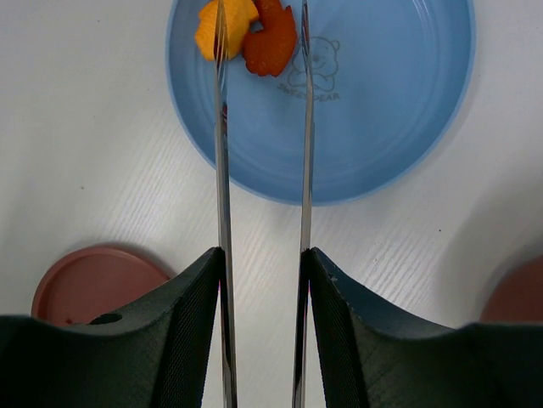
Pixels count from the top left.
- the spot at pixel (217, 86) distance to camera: 24 cm
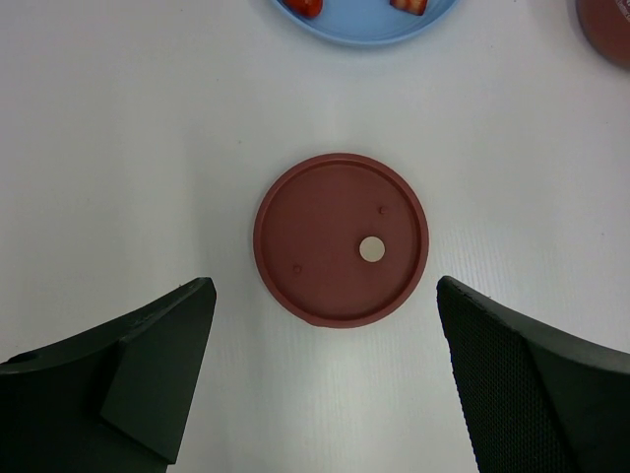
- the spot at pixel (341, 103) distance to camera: 34 cm
